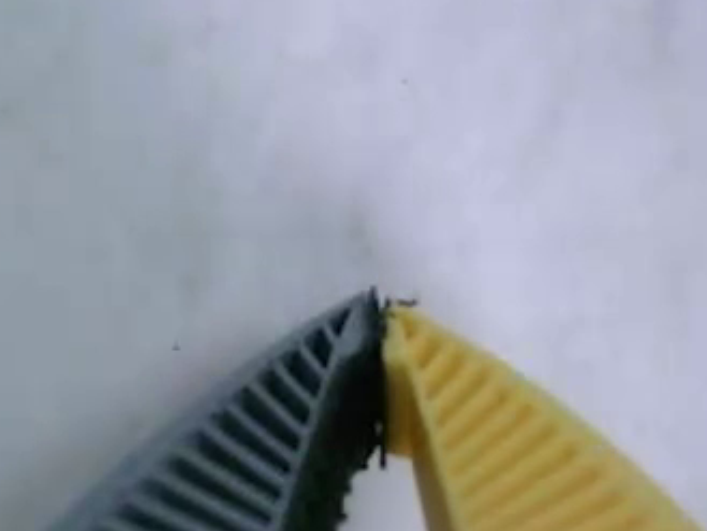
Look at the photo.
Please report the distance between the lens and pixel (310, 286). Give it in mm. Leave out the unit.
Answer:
142
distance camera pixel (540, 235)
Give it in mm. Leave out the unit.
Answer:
137
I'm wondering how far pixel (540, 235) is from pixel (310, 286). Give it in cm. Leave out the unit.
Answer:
3.4
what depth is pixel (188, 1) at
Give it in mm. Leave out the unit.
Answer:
146
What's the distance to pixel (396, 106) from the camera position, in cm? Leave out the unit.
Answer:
14.0
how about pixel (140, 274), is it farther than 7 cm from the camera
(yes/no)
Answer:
Yes.
